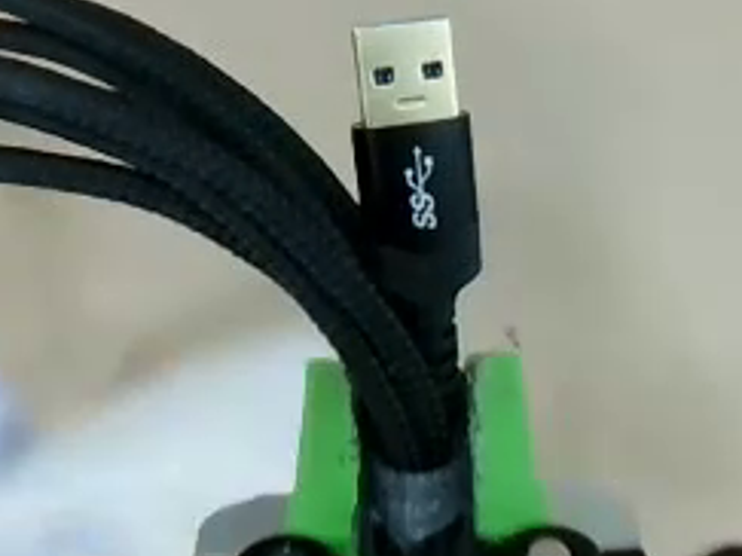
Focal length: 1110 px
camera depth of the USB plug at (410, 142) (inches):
5.3
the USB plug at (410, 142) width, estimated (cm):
1.4
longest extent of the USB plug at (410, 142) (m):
0.044
